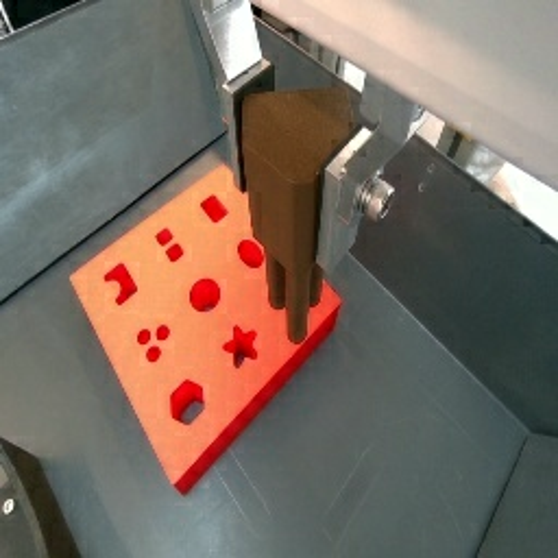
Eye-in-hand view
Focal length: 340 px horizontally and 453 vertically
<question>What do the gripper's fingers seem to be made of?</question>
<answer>Silvery metal</answer>
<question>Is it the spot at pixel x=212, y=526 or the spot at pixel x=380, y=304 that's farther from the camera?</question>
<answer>the spot at pixel x=380, y=304</answer>
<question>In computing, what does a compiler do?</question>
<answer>It translates source code into a lower-level form, such as machine code, that a computer can run.</answer>
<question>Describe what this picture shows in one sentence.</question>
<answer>A gripper holds a brown block with several round prongs above a red-orange board with variously shaped holes, which sits in a dark grey bin.</answer>
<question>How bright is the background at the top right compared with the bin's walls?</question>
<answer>Brighter, with washed-out patches</answer>
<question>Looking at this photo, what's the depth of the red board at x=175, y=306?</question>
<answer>38.6 cm</answer>
